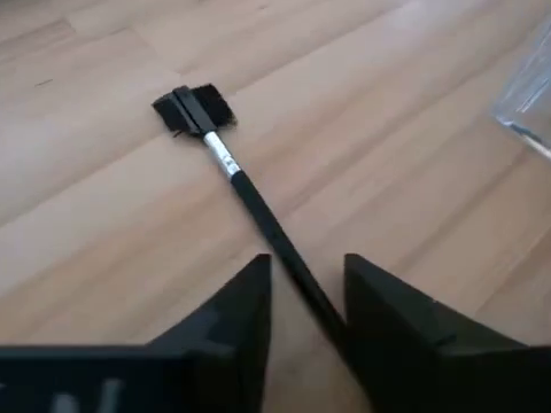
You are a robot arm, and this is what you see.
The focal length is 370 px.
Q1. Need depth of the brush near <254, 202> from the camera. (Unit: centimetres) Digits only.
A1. 9.7

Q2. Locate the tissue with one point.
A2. not found

